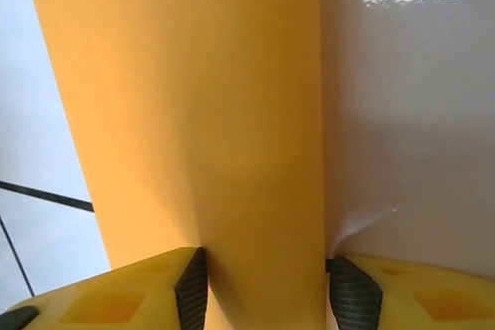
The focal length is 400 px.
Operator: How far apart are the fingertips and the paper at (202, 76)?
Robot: 4.9 cm
